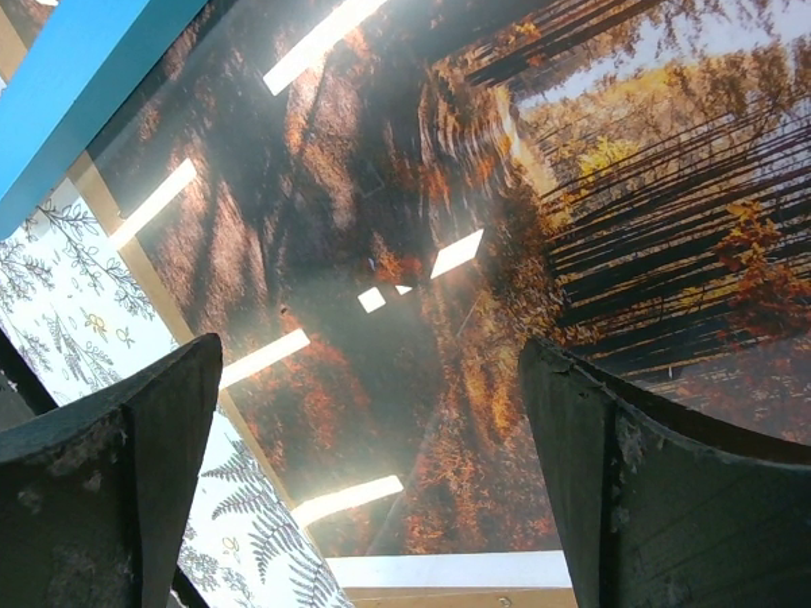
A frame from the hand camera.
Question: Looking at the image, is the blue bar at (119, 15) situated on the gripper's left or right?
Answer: Left, no doubt.

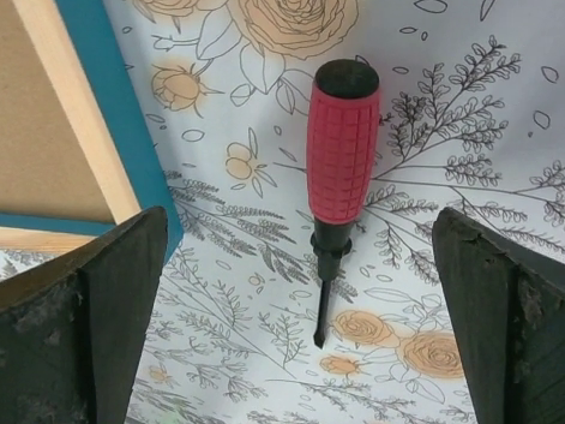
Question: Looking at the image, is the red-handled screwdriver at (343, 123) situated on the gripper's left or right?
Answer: Right, no doubt.

